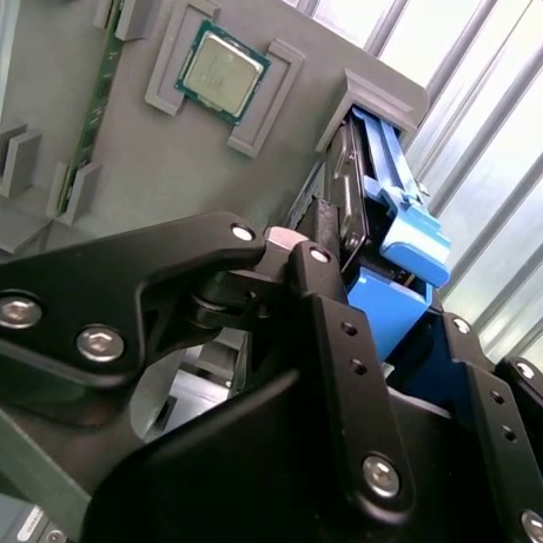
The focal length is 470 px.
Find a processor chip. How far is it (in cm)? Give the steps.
Pixel: (223, 71)
Edges: (189, 53), (255, 92)
Apparent span = sqrt((255 - 189)^2 + (92 - 53)^2) = 77 px
Actual span: about 3.7 cm
Distance from the camera = focal length * actual span / apparent span = 470 * 3.7 / 77 = 22.6 cm
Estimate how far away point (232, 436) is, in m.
0.07
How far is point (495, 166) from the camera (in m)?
0.28
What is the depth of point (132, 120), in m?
0.26
